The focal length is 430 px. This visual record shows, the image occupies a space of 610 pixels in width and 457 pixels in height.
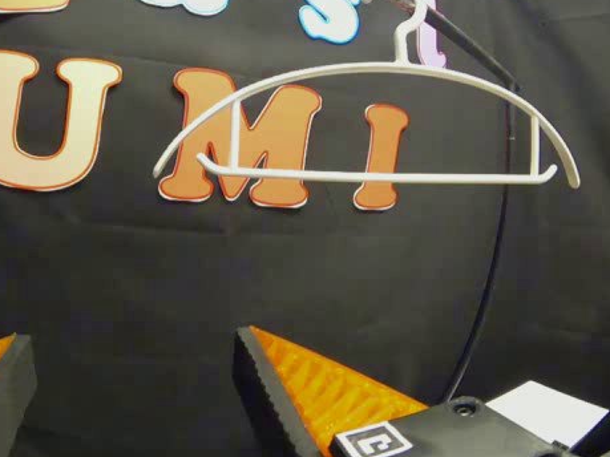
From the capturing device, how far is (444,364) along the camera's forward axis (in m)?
1.421

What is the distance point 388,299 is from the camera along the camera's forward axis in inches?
47.21

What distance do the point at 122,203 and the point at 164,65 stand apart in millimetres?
348

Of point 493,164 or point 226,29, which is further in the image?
point 493,164

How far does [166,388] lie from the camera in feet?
3.250

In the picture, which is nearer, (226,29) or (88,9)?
(88,9)

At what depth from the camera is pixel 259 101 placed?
2.944 feet

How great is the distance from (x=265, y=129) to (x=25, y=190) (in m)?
0.544

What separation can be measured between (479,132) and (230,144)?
866mm

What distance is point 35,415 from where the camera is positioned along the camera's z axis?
85.8 centimetres

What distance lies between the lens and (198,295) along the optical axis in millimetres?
954

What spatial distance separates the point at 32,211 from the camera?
75.0 centimetres

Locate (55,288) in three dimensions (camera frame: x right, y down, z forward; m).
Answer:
(-0.528, 0.174, 0.813)

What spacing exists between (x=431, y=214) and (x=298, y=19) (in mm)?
698

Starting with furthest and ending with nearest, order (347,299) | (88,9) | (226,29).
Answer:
(347,299), (226,29), (88,9)

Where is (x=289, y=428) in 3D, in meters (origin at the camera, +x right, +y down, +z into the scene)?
(0.002, 0.059, 0.101)

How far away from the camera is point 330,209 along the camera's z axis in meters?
1.040

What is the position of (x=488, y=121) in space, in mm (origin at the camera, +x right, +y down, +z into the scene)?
(657, -351, 1327)

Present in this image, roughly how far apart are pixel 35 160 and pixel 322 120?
2.170 feet

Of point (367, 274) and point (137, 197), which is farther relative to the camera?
point (367, 274)

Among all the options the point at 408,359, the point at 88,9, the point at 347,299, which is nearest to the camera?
the point at 88,9

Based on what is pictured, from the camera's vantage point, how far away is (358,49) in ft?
3.376

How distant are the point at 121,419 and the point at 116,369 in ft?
0.632
